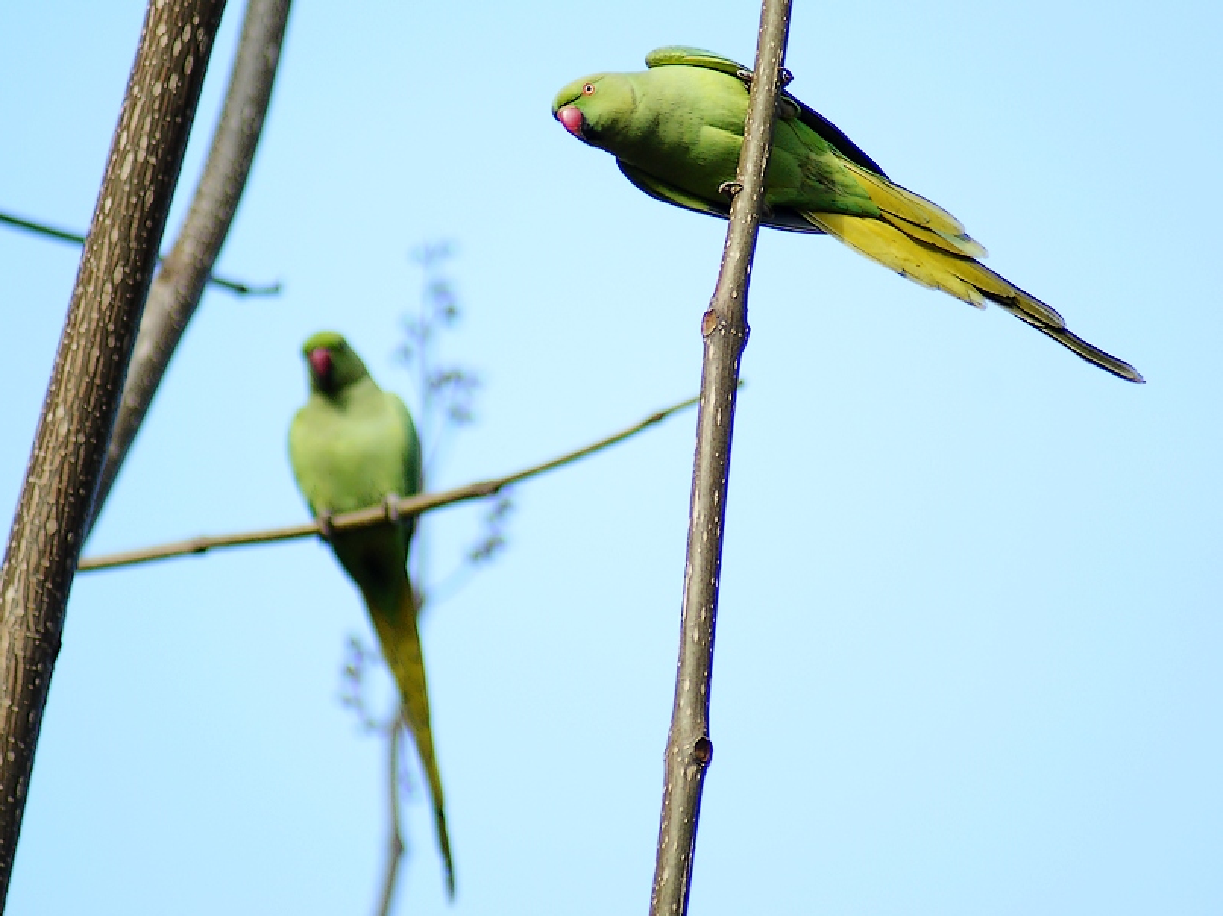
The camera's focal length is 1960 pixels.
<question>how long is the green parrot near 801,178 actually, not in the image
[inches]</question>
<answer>15 inches.</answer>
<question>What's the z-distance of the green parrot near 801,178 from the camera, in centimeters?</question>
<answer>114 centimeters from the camera.</answer>
